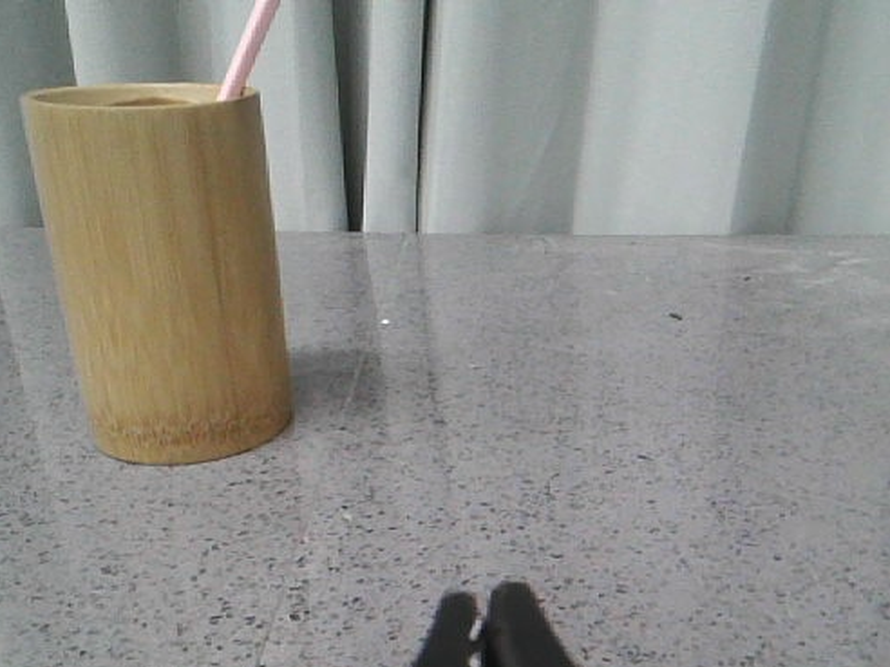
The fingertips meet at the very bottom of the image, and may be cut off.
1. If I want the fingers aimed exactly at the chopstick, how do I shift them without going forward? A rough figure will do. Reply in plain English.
Correction is 0.09 metres to the left and 0.08 metres up.
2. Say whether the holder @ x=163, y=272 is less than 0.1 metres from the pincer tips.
No
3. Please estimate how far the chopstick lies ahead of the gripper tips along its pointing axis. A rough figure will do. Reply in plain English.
That'd be 0.26 metres.
